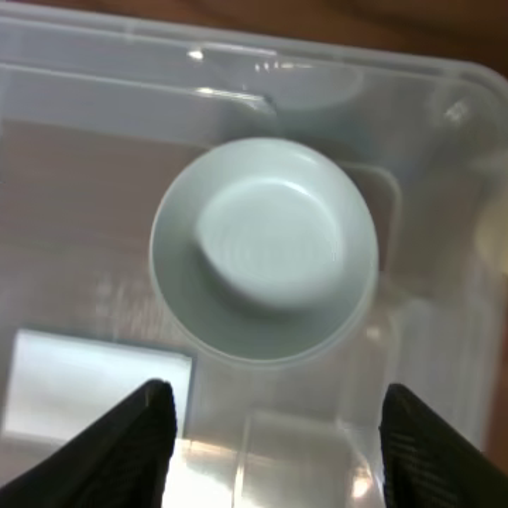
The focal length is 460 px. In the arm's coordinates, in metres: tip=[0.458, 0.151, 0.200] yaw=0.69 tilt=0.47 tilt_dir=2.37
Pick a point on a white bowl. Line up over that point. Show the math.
White bowl: pixel (265, 234)
Going straight down, the gripper lands at: (290, 320)
Gap right in the image ≈ -0.016 m
Gap up in the image ≈ 0.053 m
Image right, in the arm's axes = (cos(yaw), sin(yaw)) = (cos(0.69), sin(0.69)) = (0.771, 0.637)
Image up, in the arm's axes = (-sin(yaw), cos(yaw)) = (-0.637, 0.771)
Move = gap right × image right + gap up × image up = -0.016 × (0.771, 0.637) + 0.053 × (-0.637, 0.771) = (-0.046, 0.031) m
New position = tip + move = (0.458, 0.151) + (-0.046, 0.031) = (0.412, 0.182) m
Distance to move = √((-0.046)² + 0.031²) = 0.055 m
Lined up to begin with (within 0.02 m)? 0.055 ≥ 0.02, so no
